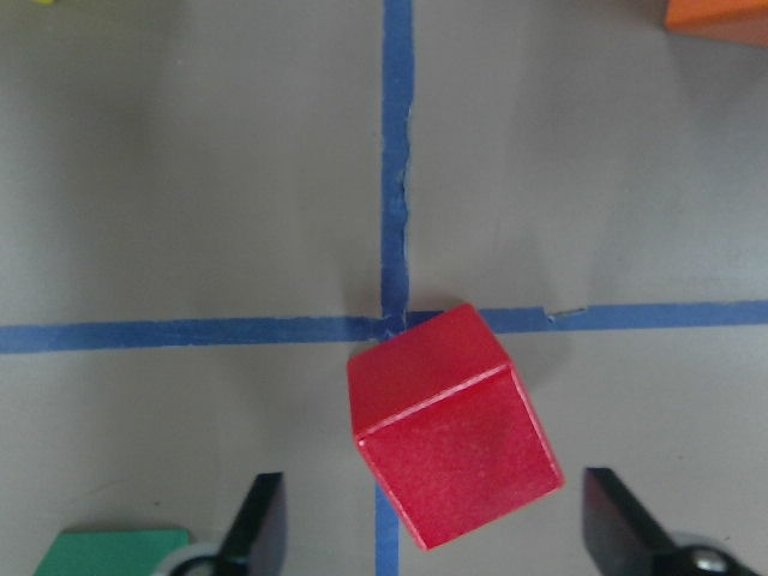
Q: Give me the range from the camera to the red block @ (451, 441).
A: The camera is 0.158 m from the red block @ (451, 441).
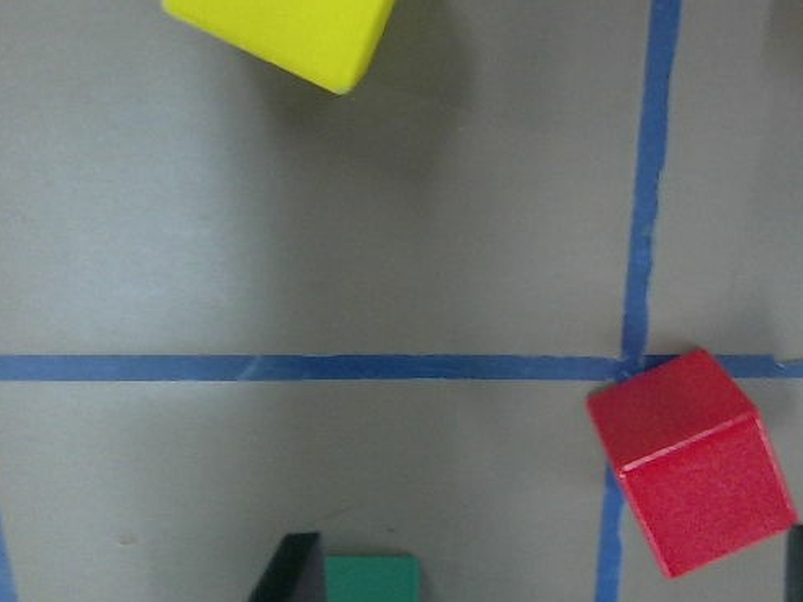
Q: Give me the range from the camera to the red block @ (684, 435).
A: The camera is 0.241 m from the red block @ (684, 435).
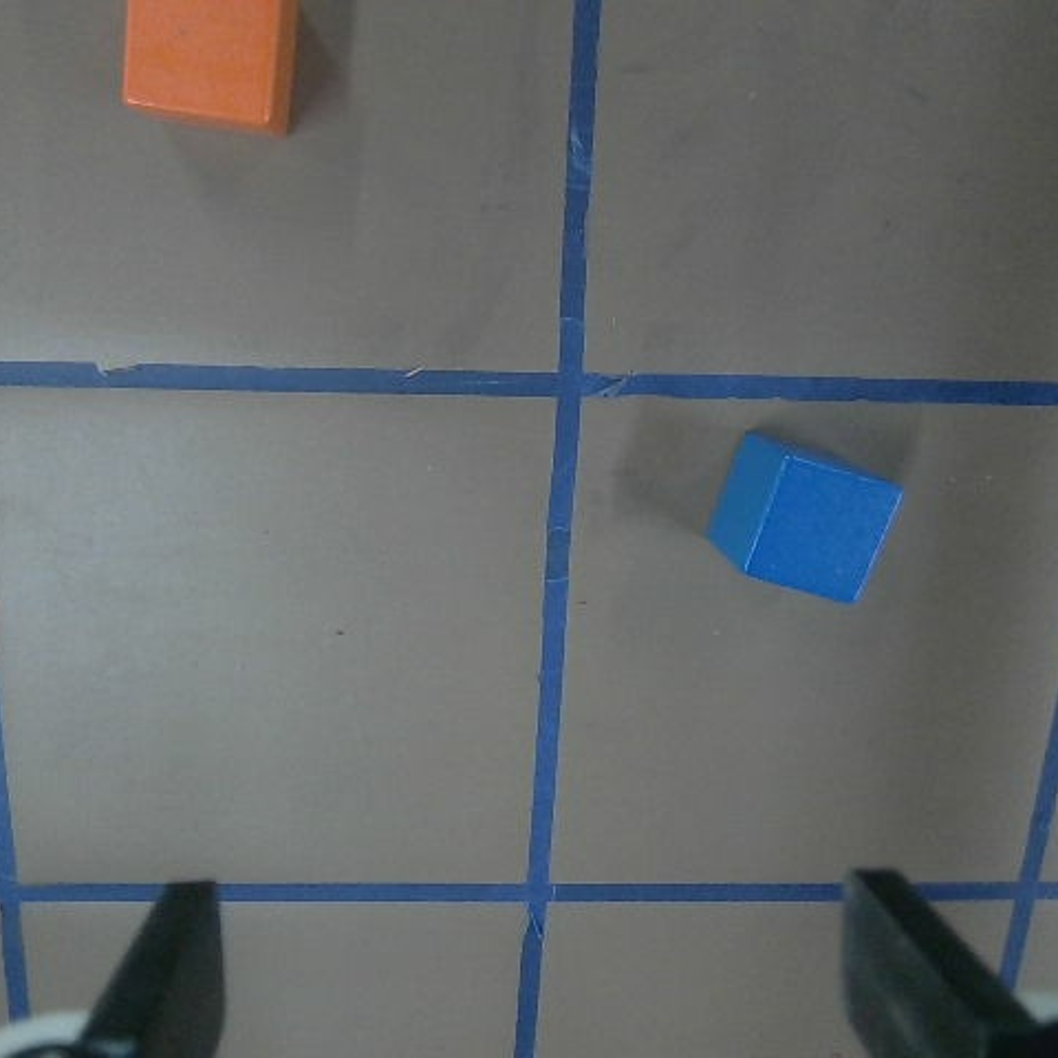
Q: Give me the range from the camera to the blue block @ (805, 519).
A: The camera is 0.384 m from the blue block @ (805, 519).
